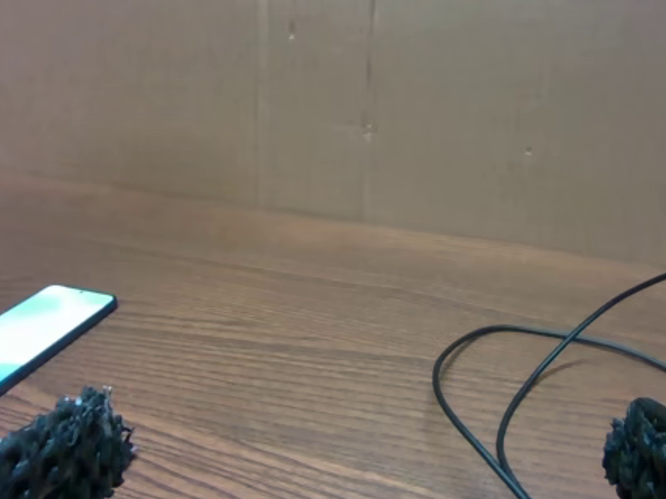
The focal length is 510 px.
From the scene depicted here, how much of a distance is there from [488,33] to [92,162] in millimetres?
578

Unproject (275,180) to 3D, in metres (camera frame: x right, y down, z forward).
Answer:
(-0.074, -0.092, 0.676)

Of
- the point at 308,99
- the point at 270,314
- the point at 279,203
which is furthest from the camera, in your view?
the point at 279,203

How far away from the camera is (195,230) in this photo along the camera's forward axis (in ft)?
2.06

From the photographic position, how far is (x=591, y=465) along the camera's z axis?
0.31 meters

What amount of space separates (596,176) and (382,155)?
0.814ft

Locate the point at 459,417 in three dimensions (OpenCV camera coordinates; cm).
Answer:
(8.8, 11.7, 34.8)

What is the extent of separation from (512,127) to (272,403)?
395 millimetres

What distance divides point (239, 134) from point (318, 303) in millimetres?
295

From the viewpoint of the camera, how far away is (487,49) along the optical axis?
531 millimetres

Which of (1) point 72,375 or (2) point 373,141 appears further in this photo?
(2) point 373,141

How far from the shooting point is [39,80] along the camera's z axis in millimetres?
738

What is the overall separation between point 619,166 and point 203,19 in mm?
520

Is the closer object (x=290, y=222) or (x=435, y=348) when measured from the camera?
(x=435, y=348)

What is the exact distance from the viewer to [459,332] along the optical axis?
1.436ft

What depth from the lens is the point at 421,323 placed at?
0.45m

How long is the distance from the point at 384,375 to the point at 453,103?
13.02 inches

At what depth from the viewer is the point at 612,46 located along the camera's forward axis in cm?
49.0

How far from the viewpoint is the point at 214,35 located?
62.8 cm

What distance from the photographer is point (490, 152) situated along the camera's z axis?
571 millimetres

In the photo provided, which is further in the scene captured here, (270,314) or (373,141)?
(373,141)

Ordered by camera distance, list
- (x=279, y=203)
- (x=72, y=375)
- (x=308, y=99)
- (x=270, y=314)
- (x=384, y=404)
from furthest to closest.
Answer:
(x=279, y=203) → (x=308, y=99) → (x=270, y=314) → (x=72, y=375) → (x=384, y=404)

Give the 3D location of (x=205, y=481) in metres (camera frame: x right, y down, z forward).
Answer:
(-0.074, 0.136, 0.307)
